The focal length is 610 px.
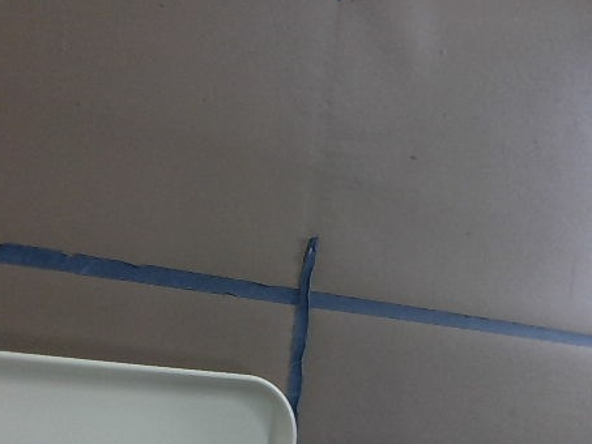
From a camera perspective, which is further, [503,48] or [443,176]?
[503,48]

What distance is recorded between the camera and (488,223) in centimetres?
47.5

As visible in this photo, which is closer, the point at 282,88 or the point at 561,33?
the point at 282,88

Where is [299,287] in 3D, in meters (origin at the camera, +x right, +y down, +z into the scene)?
(0.003, 0.041, 0.379)

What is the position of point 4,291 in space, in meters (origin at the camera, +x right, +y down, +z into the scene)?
(-0.137, 0.033, 0.297)

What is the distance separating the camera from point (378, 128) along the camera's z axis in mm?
429

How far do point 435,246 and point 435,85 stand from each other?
0.125m

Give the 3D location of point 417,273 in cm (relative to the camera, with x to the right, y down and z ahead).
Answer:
(8.7, 3.7, 43.0)

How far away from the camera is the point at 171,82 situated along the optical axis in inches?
13.99

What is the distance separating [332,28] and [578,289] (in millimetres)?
315

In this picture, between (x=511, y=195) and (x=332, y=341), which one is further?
(x=511, y=195)

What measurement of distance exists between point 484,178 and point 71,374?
333 mm

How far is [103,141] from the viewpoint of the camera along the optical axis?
331 millimetres

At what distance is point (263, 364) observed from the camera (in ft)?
1.177

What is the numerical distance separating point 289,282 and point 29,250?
0.145m

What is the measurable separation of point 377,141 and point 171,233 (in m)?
0.164

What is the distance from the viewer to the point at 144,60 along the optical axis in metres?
0.349

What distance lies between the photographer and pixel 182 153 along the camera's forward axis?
352 millimetres

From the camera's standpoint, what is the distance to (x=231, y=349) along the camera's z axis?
35.1 centimetres

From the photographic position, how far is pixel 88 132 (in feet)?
1.075

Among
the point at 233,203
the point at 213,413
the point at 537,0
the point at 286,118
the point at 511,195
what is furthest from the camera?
the point at 537,0

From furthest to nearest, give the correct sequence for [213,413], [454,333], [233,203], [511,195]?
[511,195], [454,333], [233,203], [213,413]

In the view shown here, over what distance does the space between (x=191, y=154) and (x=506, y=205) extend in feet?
0.886
